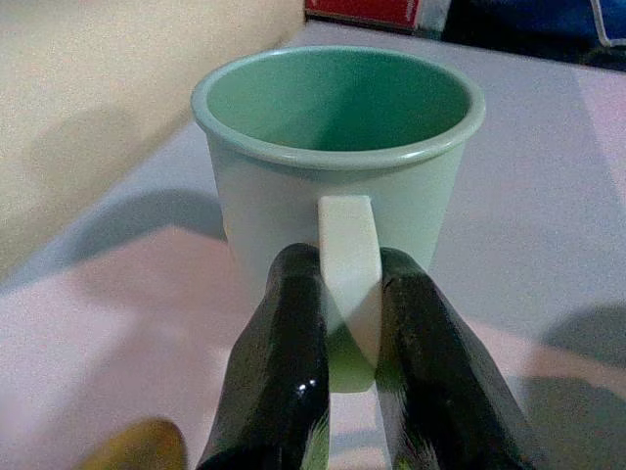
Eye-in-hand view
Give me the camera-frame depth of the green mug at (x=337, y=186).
about 9.0 cm
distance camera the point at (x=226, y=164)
about 10.5 cm
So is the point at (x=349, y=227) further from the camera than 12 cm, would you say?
no
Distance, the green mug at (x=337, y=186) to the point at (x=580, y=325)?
about 14.9 cm
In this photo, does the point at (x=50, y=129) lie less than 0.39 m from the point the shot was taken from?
yes
